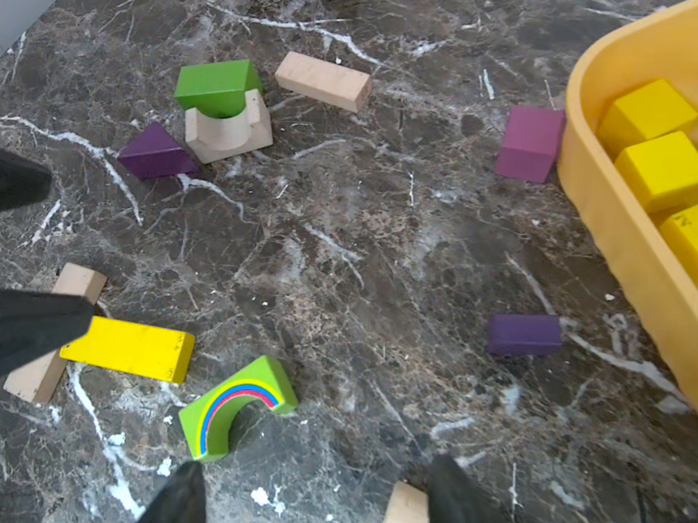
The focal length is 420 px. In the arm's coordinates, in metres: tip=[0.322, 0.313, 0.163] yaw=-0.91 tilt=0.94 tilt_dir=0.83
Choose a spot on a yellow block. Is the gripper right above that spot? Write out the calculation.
Yellow block: at (142, 350)
Going straight down, the gripper lands at: (379, 469)
Gap right in the image ≈ -0.148 m
Gap up in the image ≈ 0.063 m
Image right, in the arm's axes = (cos(yaw), sin(yaw)) = (cos(-0.91), sin(-0.91)) = (0.614, -0.790)
Image up, in the arm's axes = (-sin(yaw), cos(yaw)) = (0.790, 0.614)
Move = gap right × image right + gap up × image up = -0.148 × (0.614, -0.790) + 0.063 × (0.790, 0.614) = (-0.041, 0.156) m
Target = tip + move = (0.322, 0.313) + (-0.041, 0.156) = (0.281, 0.469) m
Length of the move = √((-0.041)² + 0.156²) = 0.161 m
Lined up (within 0.02 m)? 0.161 ≥ 0.02, so no
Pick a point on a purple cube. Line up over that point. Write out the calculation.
Purple cube: at (530, 149)
Going straight down, the gripper lands at: (379, 469)
Gap right in the image ≈ 0.101 m
Gap up in the image ≈ 0.157 m
Image right, in the arm's axes = (cos(yaw), sin(yaw)) = (cos(-0.91), sin(-0.91)) = (0.614, -0.790)
Image up, in the arm's axes = (-sin(yaw), cos(yaw)) = (0.790, 0.614)
Move = gap right × image right + gap up × image up = 0.101 × (0.614, -0.790) + 0.157 × (0.790, 0.614) = (0.186, 0.017) m
Target = tip + move = (0.322, 0.313) + (0.186, 0.017) = (0.508, 0.330) m
Length of the move = √(0.186² + 0.017²) = 0.187 m
Lined up before the move (within 0.02 m)? 0.187 ≥ 0.02, so no
